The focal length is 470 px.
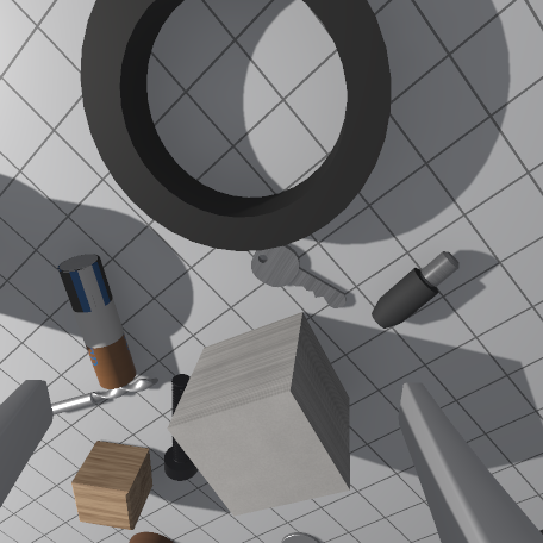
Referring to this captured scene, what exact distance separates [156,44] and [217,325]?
122 mm

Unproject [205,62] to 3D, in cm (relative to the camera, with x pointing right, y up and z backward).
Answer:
(-2.4, 7.6, -17.3)

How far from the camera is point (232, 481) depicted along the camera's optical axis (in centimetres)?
19.2

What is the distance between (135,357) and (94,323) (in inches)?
1.46

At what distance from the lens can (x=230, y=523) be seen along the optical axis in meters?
0.29

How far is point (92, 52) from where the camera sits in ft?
0.50

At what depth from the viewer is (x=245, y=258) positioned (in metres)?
0.21

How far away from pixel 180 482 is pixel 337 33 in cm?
25.4

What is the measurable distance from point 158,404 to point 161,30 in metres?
0.18

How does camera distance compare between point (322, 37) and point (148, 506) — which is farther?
point (148, 506)

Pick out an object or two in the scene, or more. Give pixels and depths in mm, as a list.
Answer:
- cube (267, 418): 173 mm
- bolt (176, 456): 249 mm
- battery (98, 319): 212 mm
- plug (413, 291): 187 mm
- key (291, 273): 203 mm
- block (113, 485): 245 mm

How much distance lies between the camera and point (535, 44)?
15.5 centimetres

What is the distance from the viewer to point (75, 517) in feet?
1.02

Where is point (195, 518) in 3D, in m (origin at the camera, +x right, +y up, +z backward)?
(-0.048, -0.157, -0.293)

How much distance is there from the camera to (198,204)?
0.18 m

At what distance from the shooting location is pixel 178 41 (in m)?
0.17
